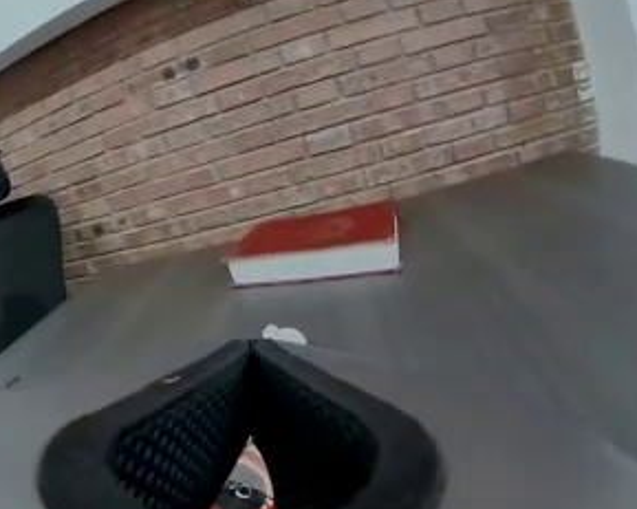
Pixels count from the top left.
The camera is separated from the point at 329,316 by 0.430 m.
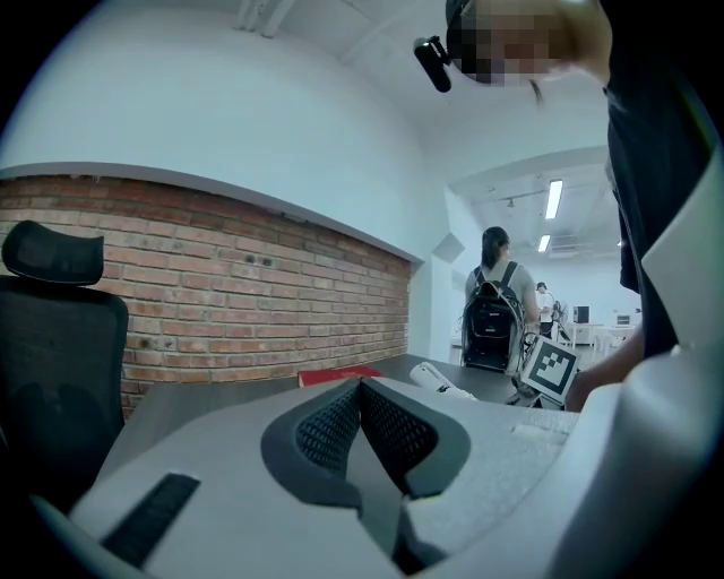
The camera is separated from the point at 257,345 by 0.633 m.
